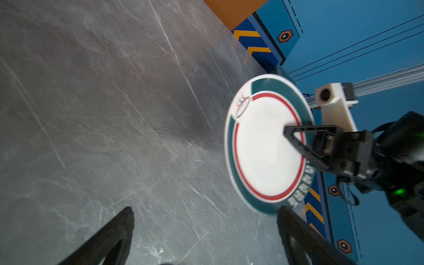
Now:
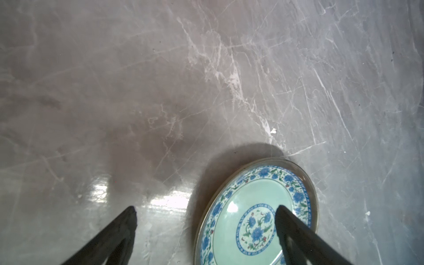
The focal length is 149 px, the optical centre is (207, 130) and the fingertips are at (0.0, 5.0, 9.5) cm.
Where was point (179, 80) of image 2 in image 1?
out of view
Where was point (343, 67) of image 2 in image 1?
[210, 173]
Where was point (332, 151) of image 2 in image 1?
[214, 235]
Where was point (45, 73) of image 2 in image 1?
out of view
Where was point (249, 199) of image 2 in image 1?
out of view
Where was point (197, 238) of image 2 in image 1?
out of view
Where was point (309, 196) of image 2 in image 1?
out of view
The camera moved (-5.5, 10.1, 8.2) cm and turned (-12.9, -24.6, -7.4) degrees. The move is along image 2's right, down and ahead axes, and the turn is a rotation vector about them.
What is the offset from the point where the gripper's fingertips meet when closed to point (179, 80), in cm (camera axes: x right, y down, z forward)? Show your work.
In image 1: out of view, so can't triangulate
Depth ≈ 12.4 cm
Right of the camera ≈ -2.3 cm
Down from the camera ≈ -3.9 cm
Offset = (right, down, depth) - fingertips = (-2.3, -3.9, 12.4) - (0.0, 5.0, 9.5) = (-2.3, -8.9, 2.9) cm
Would closing now pinch that exact spot? no
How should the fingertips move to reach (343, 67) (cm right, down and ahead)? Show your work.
In image 1: (210, 173)
Lens distortion: small, but non-square pixels can throw off triangulation
Depth ≈ 19.9 cm
Right of the camera ≈ 18.3 cm
Down from the camera ≈ -7.9 cm
Offset = (right, down, depth) - fingertips = (18.3, -7.9, 19.9) - (0.0, 5.0, 9.5) = (18.3, -12.9, 10.4) cm
Would closing now pinch that exact spot? no
